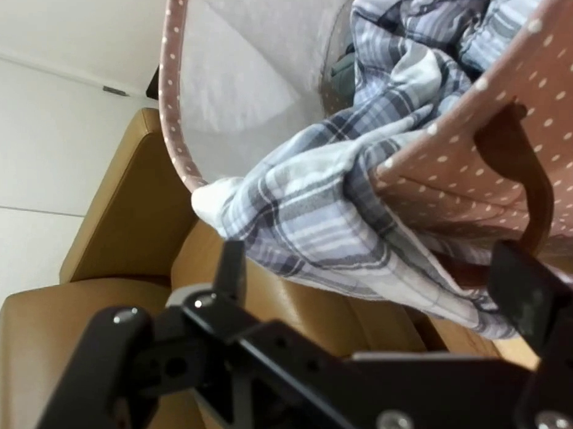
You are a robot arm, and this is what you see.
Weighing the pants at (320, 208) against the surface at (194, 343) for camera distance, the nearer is the surface at (194, 343).
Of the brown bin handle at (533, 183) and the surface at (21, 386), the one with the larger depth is the surface at (21, 386).
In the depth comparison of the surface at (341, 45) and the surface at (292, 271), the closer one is the surface at (292, 271).
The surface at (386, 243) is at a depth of 0.239 m.
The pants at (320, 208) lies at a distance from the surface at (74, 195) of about 1.825 m.
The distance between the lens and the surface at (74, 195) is 1.829 m.
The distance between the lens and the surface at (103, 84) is 2.482 m.
